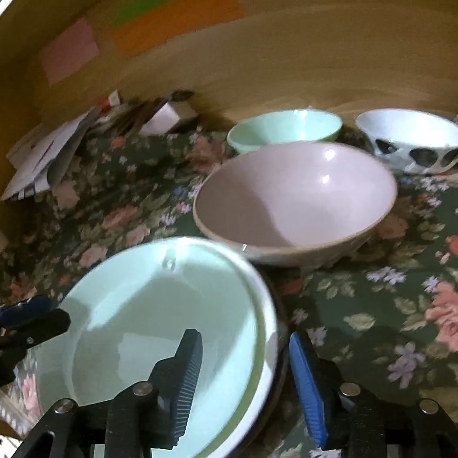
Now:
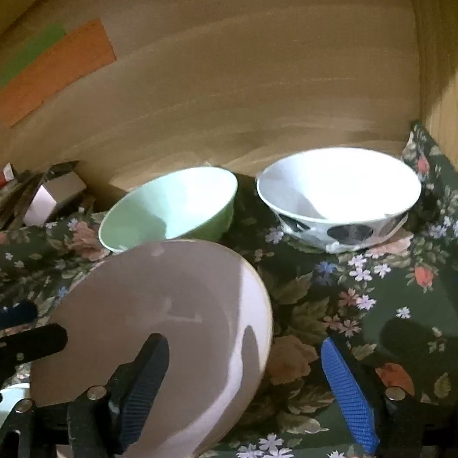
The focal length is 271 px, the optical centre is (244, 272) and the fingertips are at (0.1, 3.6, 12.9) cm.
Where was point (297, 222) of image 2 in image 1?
[389, 145]
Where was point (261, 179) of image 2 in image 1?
[359, 119]
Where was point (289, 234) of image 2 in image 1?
[380, 157]
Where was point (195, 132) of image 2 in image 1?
[301, 82]
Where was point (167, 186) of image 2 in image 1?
[282, 117]
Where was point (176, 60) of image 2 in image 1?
[293, 26]
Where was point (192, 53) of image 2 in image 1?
[307, 23]
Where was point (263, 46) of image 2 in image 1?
[360, 27]
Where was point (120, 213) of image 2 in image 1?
[240, 133]
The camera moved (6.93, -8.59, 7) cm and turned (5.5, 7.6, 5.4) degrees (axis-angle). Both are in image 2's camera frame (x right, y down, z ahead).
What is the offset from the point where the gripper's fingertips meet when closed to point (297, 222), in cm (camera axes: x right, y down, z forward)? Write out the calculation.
Match in image 1: (389, 145)
Lens distortion: too large to triangulate
Depth ≈ 19.0 cm
Right of the camera = (x - centre x) · depth / focal length = (297 - 244) · 19.0 / 271 = 3.7 cm
Down from the camera = (y - centre y) · depth / focal length = (222 - 272) · 19.0 / 271 = -3.5 cm
Offset = (right, down, depth) - fingertips = (3.7, -3.5, 19.0) - (0.1, 3.6, 12.9) = (3.6, -7.1, 6.1) cm
Between the fingers? no
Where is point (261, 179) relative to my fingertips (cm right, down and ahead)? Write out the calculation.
Match in image 1: (359, 119)
Lens distortion: too large to triangulate
Depth ≈ 23.7 cm
Right of the camera ≈ 1.6 cm
Down from the camera ≈ -8.5 cm
Offset = (right, down, depth) - fingertips = (1.6, -8.5, 23.7) - (0.1, 3.6, 12.9) = (1.5, -12.1, 10.8) cm
Between the fingers? no
